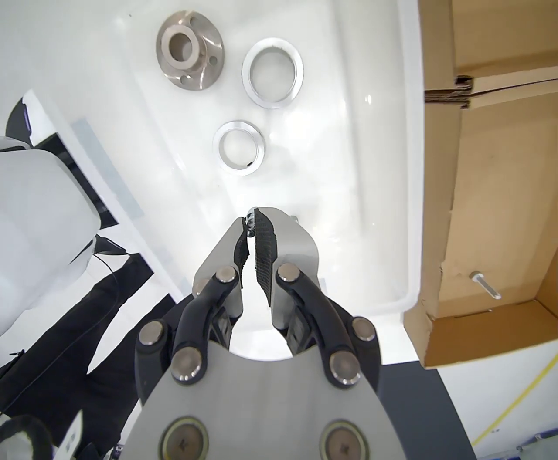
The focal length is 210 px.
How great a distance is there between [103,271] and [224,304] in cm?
127.2

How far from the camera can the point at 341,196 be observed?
0.728ft

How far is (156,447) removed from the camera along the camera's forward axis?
0.04 meters

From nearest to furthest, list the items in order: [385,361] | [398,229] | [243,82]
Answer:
[243,82], [398,229], [385,361]

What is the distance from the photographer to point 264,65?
0.559 ft

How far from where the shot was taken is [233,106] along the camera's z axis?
0.19 m

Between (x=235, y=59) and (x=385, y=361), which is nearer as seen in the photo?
(x=235, y=59)

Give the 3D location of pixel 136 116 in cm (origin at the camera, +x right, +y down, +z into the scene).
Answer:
(-13.0, -10.2, 20.0)

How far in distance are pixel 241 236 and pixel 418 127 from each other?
0.353 ft

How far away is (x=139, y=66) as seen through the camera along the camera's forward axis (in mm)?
178

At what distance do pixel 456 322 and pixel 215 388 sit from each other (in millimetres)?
386

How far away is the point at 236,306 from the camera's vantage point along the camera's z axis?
9.1 cm

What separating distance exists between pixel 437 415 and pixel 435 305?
85.4cm

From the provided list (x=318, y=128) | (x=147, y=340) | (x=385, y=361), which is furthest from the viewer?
(x=385, y=361)

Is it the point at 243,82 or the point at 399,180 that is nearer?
the point at 243,82

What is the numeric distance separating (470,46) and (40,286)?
0.50 metres

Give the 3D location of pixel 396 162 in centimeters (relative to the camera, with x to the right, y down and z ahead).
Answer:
(12.2, -5.7, 19.8)

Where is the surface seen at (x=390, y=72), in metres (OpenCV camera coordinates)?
(0.099, -0.122, 0.164)

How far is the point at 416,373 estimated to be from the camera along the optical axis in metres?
0.77

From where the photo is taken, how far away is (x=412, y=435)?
61.6 cm

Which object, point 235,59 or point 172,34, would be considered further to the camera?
point 235,59

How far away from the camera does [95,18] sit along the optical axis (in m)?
0.16

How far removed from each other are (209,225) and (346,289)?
205 millimetres
